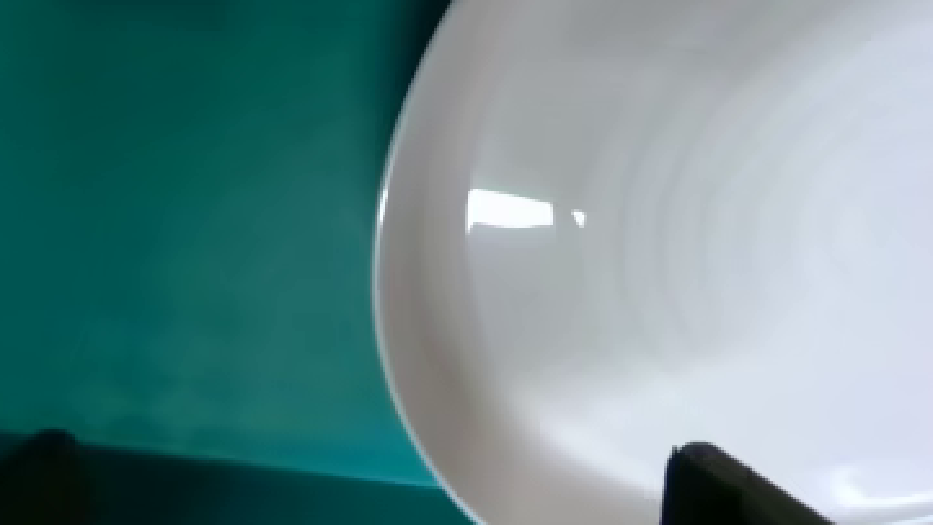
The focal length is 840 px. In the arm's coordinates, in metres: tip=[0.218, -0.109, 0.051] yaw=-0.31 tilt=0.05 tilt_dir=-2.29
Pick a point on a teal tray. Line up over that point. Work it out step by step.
Teal tray: pixel (21, 73)
Where the gripper would land: (380, 209)
Offset right in the image ≈ -0.058 m
Offset up in the image ≈ 0.024 m
Image right, in the arm's axes = (cos(yaw), sin(yaw)) = (cos(-0.31), sin(-0.31)) = (0.952, -0.305)
Image up, in the arm's axes = (-sin(yaw), cos(yaw)) = (0.305, 0.952)
Move = offset right × image right + offset up × image up = -0.058 × (0.952, -0.305) + 0.024 × (0.305, 0.952) = (-0.048, 0.041) m
Goal = tip + move = (0.218, -0.109) + (-0.048, 0.041) = (0.170, -0.068) m
Length of the move = √((-0.048)² + 0.041²) = 0.063 m
Lined up already (within 0.02 m)? 0.063 ≥ 0.02, so no
